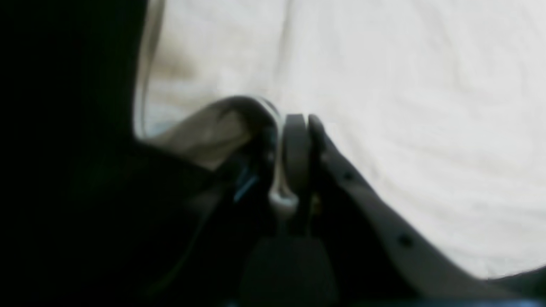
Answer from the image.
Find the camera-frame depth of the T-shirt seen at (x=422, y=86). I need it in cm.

18.6

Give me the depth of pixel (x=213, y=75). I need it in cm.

13.0

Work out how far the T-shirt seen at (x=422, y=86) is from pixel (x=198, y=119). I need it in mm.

148

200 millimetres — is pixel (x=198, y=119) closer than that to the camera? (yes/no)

yes

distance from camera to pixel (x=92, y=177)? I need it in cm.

11.6

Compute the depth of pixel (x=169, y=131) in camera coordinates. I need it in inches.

4.9

